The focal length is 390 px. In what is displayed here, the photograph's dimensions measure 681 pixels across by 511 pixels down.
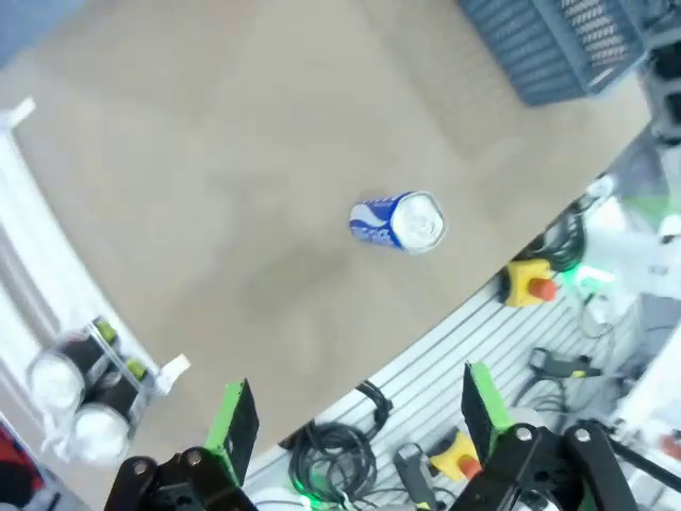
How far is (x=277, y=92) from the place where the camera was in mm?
392

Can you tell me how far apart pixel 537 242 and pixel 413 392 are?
1.153 feet

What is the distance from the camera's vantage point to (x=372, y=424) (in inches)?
24.74

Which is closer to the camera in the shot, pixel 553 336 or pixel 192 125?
pixel 192 125

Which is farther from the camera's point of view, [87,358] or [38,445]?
[38,445]

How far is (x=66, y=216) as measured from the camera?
1.152ft

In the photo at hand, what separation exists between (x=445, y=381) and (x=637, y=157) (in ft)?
6.72

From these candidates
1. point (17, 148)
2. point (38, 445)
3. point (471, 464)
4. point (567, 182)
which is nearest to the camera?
point (17, 148)

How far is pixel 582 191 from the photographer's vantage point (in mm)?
520

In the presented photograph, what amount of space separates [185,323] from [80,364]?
0.15 metres

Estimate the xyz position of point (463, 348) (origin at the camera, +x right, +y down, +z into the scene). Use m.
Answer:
(0.219, 0.156, 0.657)

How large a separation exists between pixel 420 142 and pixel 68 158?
41.0 centimetres

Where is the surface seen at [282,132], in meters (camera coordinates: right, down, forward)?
(-0.064, -0.139, 0.401)

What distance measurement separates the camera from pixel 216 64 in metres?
0.37

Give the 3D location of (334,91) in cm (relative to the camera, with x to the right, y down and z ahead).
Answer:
(-0.7, -19.2, 40.7)

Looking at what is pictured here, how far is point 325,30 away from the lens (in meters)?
0.39

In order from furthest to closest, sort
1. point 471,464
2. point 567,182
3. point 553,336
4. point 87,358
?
point 553,336 > point 471,464 > point 567,182 > point 87,358

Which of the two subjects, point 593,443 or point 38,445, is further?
point 38,445

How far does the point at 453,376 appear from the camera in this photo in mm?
659

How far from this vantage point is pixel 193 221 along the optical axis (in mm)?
390

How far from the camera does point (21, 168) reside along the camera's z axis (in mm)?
321

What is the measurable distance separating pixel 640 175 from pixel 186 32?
2385 millimetres

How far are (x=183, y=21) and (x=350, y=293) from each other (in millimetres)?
372
